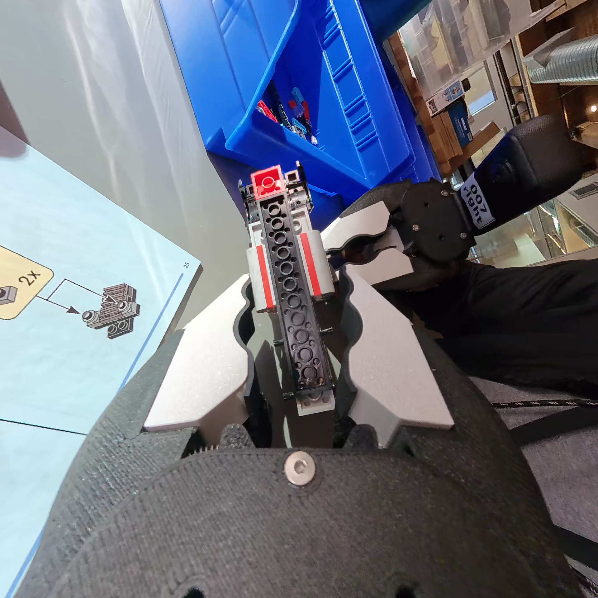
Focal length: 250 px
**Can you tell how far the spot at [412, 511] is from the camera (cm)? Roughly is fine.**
approx. 4 cm

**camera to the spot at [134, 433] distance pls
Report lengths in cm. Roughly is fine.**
approx. 6 cm

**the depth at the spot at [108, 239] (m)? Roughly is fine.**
approx. 0.12 m

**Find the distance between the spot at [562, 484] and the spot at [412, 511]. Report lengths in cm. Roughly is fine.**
approx. 28 cm

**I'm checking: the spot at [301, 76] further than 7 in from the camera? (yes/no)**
yes

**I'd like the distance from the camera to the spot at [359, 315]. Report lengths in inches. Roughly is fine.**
approx. 4 in

